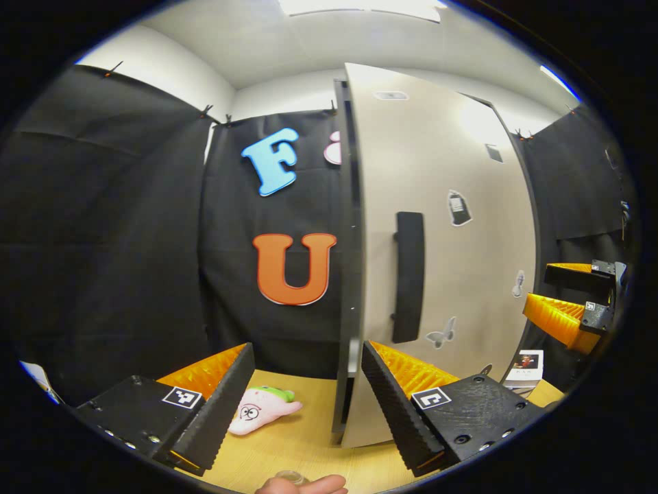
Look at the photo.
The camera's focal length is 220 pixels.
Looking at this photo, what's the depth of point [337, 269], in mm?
~727 mm
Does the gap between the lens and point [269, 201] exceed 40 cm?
yes
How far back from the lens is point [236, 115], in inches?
~35.4 in
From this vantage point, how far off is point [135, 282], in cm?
~49.7 cm
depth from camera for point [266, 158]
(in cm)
~81.8 cm
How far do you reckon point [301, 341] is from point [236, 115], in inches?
~49.6 in
